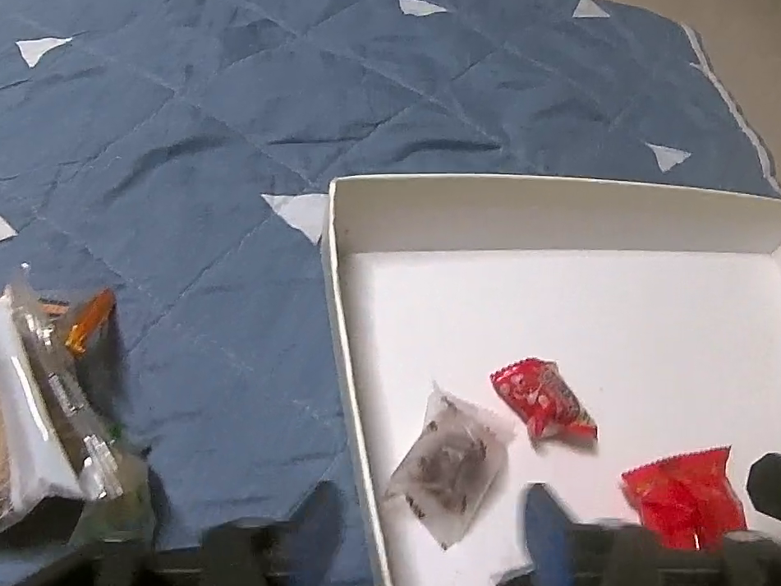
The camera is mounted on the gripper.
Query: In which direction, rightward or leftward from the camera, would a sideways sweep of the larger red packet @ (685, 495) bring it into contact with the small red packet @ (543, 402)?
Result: leftward
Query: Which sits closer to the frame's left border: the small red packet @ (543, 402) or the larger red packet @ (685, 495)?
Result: the small red packet
